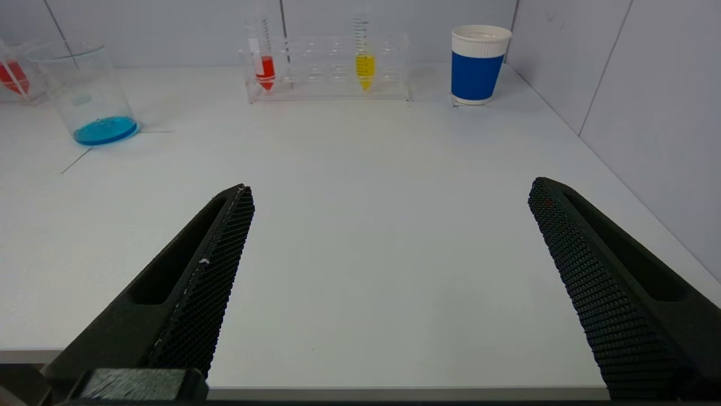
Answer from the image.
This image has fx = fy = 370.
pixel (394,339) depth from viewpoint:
23.7 cm.
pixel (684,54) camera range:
29.7 cm.
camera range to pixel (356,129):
46.5 cm.
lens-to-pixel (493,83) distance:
50.8 cm.
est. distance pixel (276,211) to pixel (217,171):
10.5 cm.
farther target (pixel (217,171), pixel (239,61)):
Pixel (239,61).
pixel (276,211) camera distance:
34.2 cm.
